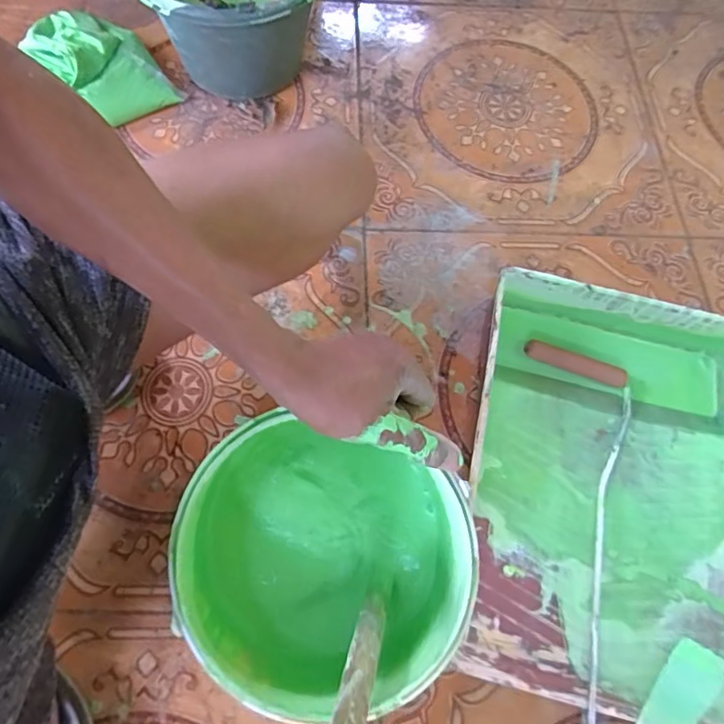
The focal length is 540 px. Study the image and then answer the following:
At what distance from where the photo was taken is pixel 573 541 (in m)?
0.542

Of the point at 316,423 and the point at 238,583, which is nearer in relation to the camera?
the point at 316,423

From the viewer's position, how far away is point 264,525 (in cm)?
43.3

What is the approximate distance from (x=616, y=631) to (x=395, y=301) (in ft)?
1.195

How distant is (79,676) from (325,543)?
0.844ft

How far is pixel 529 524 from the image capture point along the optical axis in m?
0.541

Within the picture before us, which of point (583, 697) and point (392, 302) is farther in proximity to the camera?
point (392, 302)

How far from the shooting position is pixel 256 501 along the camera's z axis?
0.434 m

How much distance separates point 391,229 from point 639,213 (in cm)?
31.9

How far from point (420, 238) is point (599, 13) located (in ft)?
1.709

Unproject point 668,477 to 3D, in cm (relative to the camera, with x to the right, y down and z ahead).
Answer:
(29.8, 11.0, 57.6)

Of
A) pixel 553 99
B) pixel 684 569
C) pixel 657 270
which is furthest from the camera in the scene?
pixel 553 99

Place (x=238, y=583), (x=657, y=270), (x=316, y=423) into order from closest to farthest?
(x=316, y=423)
(x=238, y=583)
(x=657, y=270)

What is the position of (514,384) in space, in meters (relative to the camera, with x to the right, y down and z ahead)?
(0.158, 0.021, 0.588)

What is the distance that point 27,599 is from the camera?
28.5 centimetres

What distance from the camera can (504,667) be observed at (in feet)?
1.612

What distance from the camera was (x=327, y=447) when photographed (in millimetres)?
461

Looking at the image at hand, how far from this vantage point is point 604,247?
676 millimetres

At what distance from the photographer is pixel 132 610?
1.665 ft

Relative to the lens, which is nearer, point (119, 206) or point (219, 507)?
point (119, 206)

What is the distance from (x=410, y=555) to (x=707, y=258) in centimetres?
54.0

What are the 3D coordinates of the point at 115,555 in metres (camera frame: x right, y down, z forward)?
(-0.231, 0.178, 0.519)

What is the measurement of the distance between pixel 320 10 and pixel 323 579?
783 millimetres
